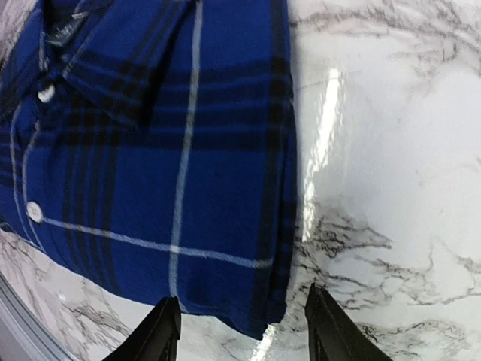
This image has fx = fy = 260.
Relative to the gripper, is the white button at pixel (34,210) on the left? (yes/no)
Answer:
Yes
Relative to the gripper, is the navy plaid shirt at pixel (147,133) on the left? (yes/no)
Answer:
Yes
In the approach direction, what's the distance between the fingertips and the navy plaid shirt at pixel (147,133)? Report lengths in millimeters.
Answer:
50 millimeters forward.
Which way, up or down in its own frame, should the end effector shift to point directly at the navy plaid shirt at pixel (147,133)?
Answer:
Go up.
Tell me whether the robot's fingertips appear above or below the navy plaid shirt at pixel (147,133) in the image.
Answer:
In the image, the robot's fingertips are below the navy plaid shirt at pixel (147,133).
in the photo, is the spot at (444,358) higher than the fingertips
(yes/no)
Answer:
No.
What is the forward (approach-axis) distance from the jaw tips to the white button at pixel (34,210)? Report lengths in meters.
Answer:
Still 0.043 meters.
